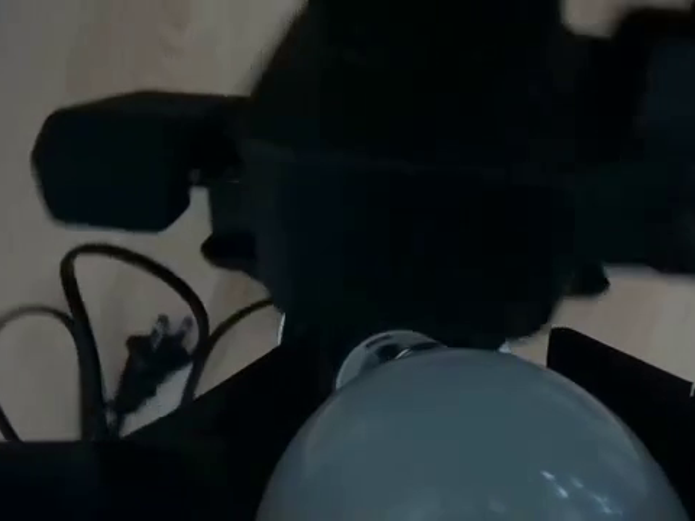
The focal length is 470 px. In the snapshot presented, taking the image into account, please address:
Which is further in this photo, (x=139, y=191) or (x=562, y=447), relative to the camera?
(x=139, y=191)

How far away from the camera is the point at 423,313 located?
0.225 feet

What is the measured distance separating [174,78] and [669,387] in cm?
21.9

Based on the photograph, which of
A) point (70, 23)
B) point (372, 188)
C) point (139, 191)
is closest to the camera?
point (372, 188)

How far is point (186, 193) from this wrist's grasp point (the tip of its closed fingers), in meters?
0.072

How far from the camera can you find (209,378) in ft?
0.751

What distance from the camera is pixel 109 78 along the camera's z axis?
217mm

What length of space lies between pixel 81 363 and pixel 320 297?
199 millimetres

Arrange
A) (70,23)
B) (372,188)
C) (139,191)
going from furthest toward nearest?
(70,23), (139,191), (372,188)

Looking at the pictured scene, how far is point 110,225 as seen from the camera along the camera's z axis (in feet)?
0.401

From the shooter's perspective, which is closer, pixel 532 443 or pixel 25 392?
pixel 532 443

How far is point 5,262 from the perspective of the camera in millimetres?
224

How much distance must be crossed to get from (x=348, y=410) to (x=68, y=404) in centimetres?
21.4

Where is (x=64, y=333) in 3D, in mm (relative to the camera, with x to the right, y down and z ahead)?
(-128, 33, 227)

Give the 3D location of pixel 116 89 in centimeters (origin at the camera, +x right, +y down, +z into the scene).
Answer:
(-10.1, -7.5, 21.7)

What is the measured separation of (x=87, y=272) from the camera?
224 millimetres

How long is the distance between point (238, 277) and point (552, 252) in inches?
7.23

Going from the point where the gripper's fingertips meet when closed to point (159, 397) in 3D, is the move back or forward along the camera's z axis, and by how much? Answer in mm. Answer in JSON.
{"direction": "forward", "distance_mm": 122}

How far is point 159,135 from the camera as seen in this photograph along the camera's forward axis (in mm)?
112

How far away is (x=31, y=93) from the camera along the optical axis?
0.218 metres

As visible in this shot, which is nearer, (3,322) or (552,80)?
(552,80)

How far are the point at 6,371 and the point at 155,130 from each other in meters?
0.179

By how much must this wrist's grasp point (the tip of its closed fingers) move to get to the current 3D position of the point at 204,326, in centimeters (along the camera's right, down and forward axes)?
(-8.7, 1.2, 11.9)

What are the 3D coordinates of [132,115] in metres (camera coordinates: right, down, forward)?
(-0.049, -0.033, 0.112)

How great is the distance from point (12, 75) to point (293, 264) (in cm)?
21.8

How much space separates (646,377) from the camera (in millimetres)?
74

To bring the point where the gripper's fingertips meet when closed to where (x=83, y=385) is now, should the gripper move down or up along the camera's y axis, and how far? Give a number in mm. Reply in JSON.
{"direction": "down", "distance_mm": 38}
